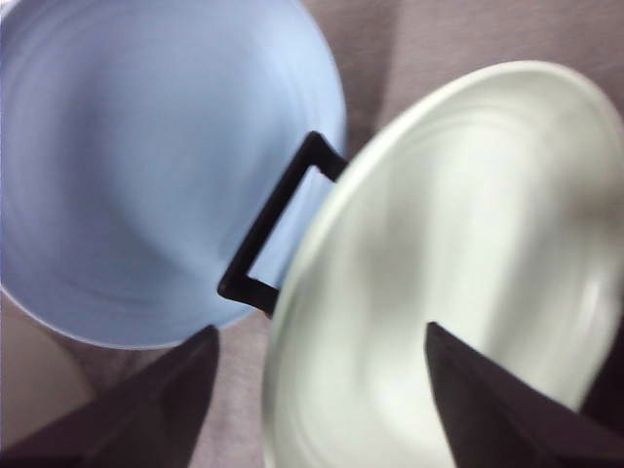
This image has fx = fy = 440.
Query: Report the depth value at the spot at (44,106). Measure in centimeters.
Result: ~18.4cm
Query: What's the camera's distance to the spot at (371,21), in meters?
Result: ~0.334m
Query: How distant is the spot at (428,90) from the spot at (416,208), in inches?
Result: ~6.9in
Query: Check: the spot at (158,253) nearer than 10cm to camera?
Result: no
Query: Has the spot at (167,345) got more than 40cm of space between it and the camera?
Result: no
